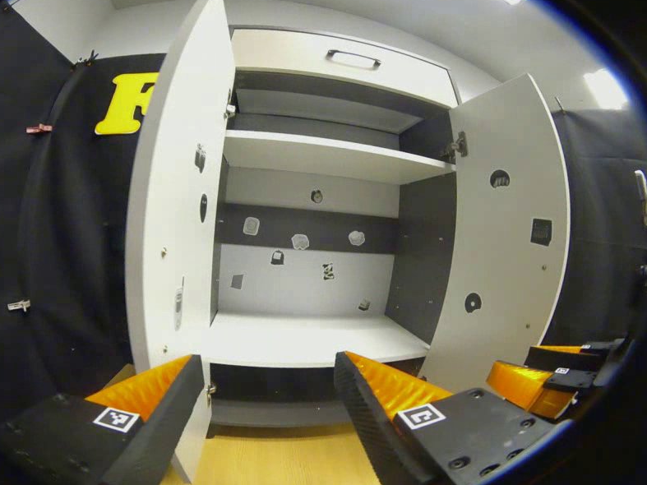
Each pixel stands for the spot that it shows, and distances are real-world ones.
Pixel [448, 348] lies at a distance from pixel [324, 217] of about 40.6 centimetres.
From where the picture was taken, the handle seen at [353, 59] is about 33.2 centimetres away.
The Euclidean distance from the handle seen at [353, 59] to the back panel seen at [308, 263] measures 48.0 centimetres.
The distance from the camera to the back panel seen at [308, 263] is 59.6 centimetres.
